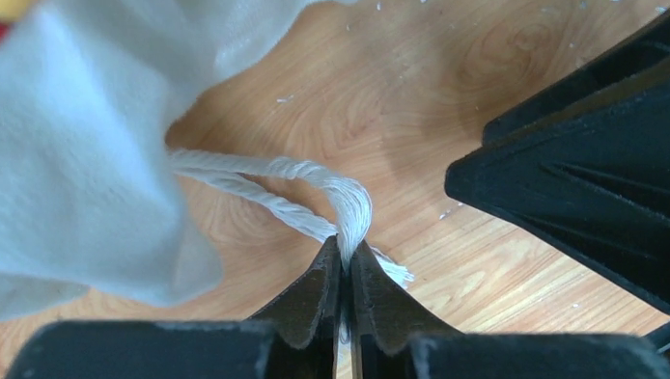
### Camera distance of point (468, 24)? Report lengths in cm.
17.0cm.

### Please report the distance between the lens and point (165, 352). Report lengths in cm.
3.2cm.

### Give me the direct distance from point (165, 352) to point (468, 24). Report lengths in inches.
6.8in.

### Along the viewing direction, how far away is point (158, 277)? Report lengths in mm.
85mm.

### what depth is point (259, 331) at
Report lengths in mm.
34mm.

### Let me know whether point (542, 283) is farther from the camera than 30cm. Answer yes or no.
No.

